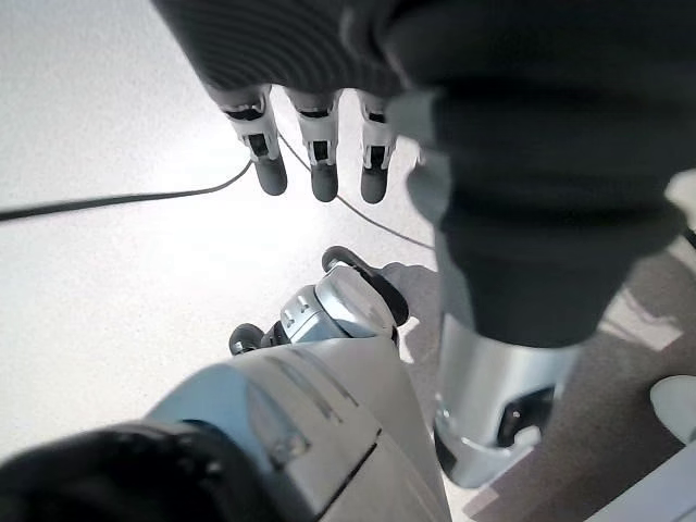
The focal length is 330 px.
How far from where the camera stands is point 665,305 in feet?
1.784

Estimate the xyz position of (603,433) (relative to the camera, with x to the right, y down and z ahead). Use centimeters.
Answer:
(45.8, 26.9, 57.9)

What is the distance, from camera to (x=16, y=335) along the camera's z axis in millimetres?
713

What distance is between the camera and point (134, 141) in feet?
2.059

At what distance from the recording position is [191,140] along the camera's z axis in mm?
614

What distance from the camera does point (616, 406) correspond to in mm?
572

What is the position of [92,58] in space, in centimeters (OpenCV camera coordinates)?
(-45.8, -40.7, 62.2)

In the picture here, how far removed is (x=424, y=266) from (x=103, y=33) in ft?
2.356

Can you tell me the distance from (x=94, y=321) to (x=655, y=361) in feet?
3.406

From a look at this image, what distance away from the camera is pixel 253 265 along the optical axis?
628mm

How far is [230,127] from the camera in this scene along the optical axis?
60.6 cm

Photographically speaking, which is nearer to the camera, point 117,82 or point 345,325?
point 345,325

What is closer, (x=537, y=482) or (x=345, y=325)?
(x=345, y=325)

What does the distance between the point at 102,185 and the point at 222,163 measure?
0.800 feet

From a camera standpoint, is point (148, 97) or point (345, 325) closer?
point (345, 325)

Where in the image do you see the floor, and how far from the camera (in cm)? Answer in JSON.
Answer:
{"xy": [109, 273], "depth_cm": 66.6}

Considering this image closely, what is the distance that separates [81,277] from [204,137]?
0.381m

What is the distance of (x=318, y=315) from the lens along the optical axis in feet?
0.819
